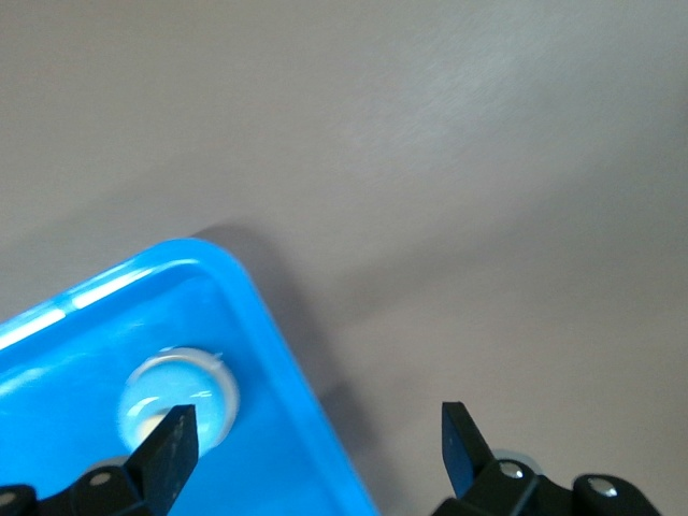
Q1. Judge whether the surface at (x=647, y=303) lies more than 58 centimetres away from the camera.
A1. No

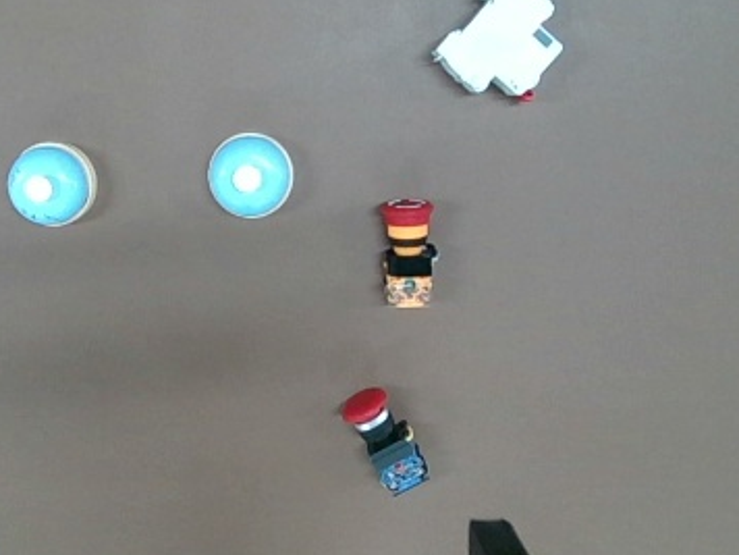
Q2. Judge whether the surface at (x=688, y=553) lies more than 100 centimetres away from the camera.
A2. No

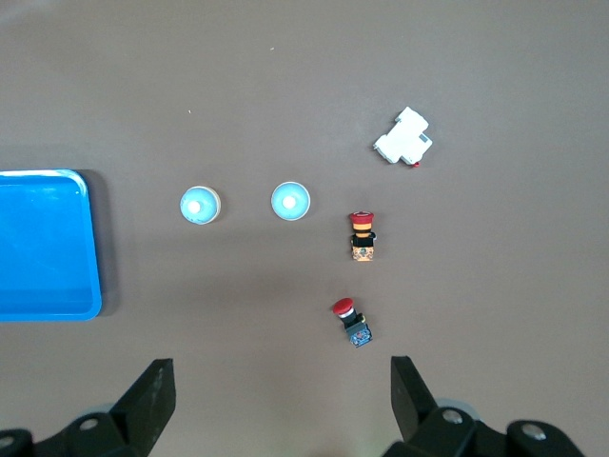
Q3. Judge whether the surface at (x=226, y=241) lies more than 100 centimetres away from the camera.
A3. No

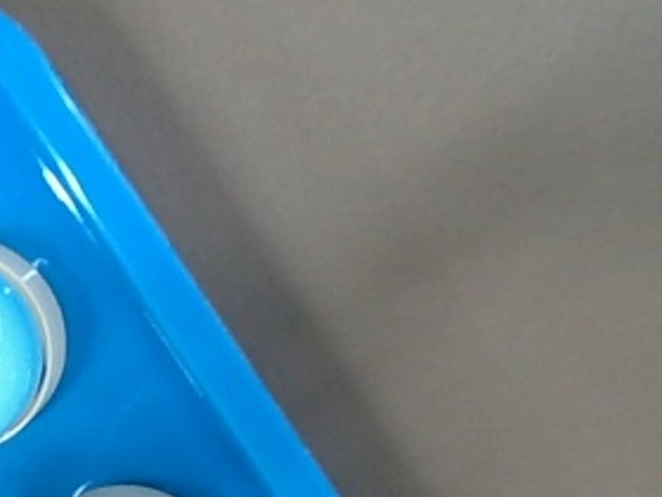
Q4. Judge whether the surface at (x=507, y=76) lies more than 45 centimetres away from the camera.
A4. No

